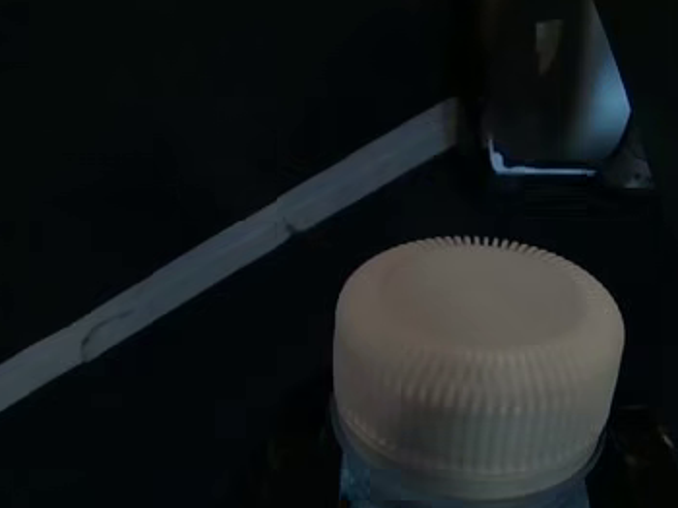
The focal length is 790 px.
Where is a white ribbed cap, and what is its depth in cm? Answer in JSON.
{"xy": [481, 365], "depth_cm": 6.6}
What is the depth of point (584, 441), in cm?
7.3
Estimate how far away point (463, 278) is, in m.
0.078
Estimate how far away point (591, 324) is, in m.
0.072
